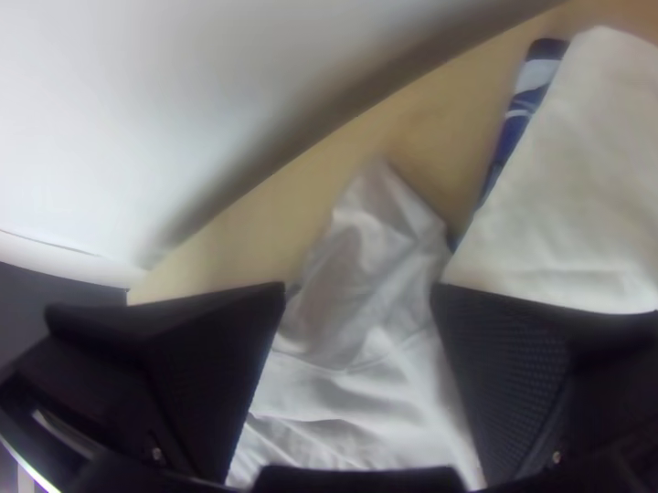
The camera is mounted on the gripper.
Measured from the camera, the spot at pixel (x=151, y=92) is 39.4 centimeters away.
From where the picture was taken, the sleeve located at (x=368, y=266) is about 24.5 centimeters away.
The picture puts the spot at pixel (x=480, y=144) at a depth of 20.1 centimeters.
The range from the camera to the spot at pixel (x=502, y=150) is 16.3 centimeters.
